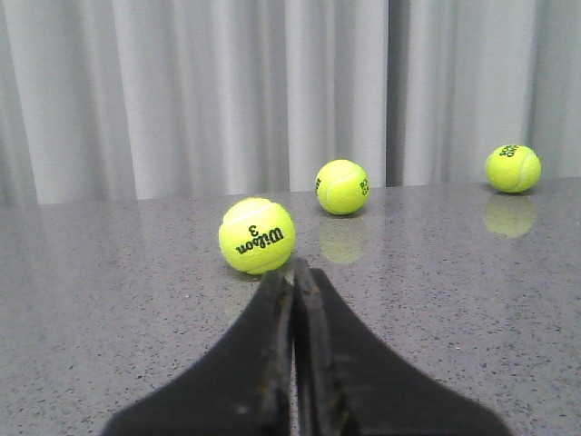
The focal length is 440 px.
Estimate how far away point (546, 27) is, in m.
0.652
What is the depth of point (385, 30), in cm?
62.6
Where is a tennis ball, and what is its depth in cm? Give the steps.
Location: (257, 229)
Edge pixels: (219, 235), (294, 235)
Size in pixels = 294 − 219 = 75 px
Actual size ≈ 6.6 cm
Depth = focal length × actual size ÷ size in pixels = 440 × 6.6 ÷ 75 = 38.7 cm
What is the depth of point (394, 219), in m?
0.536
